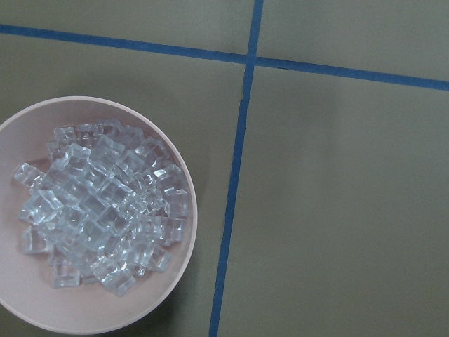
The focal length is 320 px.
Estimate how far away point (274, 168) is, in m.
0.367
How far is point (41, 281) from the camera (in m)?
0.317
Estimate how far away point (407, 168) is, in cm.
36.5
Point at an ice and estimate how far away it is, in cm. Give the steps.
Location: (35, 243)
Endpoints: (37, 227), (37, 253)
Span in pixels = 253 - 227 = 26 px
True span: about 2.5 cm
Depth = focal length * true span / span in pixels = 320 * 2.5 / 26 = 30.8 cm
